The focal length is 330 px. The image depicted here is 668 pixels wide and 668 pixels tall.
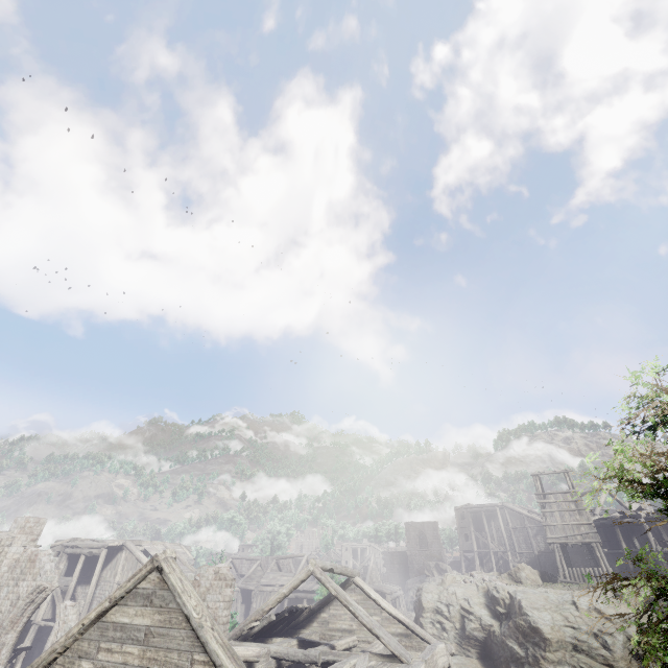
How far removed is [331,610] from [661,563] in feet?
93.5

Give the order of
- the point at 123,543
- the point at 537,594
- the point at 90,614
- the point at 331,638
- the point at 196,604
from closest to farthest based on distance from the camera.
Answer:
1. the point at 196,604
2. the point at 90,614
3. the point at 331,638
4. the point at 537,594
5. the point at 123,543

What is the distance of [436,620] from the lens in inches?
954

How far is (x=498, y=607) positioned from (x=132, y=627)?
24243mm

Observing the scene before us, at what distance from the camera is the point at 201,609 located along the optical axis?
25.9 ft

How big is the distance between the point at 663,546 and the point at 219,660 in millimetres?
39912

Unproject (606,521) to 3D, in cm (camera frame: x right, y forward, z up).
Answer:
(2569, 3144, -1763)

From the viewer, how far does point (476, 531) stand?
49.1m

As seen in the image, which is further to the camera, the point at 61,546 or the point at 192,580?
the point at 61,546

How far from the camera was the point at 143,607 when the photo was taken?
8.38 m

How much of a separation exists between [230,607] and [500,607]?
1779 centimetres

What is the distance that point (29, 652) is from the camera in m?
31.8

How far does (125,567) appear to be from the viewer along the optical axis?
30.3 meters

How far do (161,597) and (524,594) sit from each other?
24038 millimetres

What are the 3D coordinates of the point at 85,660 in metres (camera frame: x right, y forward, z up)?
(-6.18, 8.30, -8.10)

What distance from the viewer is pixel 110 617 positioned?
8617mm

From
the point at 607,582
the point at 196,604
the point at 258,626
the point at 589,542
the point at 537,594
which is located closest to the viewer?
the point at 607,582

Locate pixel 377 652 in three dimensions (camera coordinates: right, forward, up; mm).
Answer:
(1839, 14180, -13537)

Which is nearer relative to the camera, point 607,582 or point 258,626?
point 607,582

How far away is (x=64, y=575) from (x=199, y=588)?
25.1 meters

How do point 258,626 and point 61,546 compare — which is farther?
point 61,546

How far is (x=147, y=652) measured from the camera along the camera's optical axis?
778 centimetres

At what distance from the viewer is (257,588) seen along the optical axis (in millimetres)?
41281
